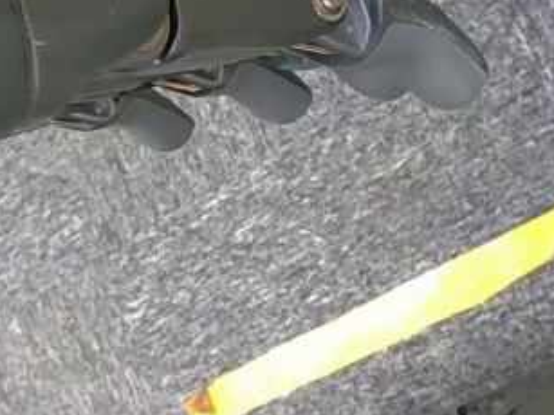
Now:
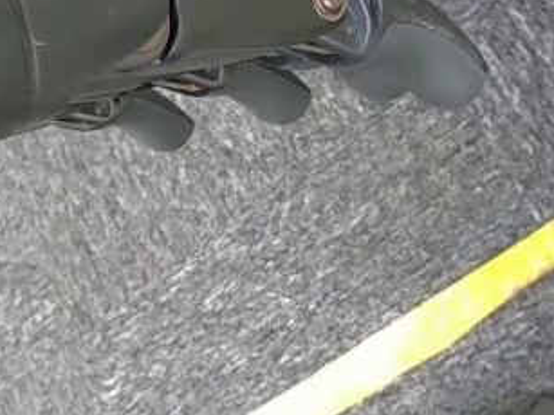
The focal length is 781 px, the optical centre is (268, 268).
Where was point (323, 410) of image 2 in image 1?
[347, 353]
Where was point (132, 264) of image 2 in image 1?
[165, 187]
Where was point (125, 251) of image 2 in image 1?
[159, 173]
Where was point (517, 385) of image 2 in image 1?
[547, 348]
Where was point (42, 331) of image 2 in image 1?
[69, 246]
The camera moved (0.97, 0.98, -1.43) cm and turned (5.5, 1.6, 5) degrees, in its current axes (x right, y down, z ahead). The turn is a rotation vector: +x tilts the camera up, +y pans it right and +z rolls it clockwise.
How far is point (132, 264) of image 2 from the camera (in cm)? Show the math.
Match in image 1: (165, 187)
Lens distortion: small
Without the rotation = (165, 187) rotated by (-5.5, -1.6, -5) degrees = (140, 272)
Shift in x = 140 - 132 = 8 px, too small to triangulate
Estimated depth ≈ 83.4 cm
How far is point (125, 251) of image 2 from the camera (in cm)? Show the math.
Match in image 1: (159, 173)
Lens distortion: small
Without the rotation = (159, 173) rotated by (-5.5, -1.6, -5) degrees = (133, 259)
Shift in x = 133 - 125 = 8 px, too small to triangulate
Estimated depth ≈ 83.9 cm
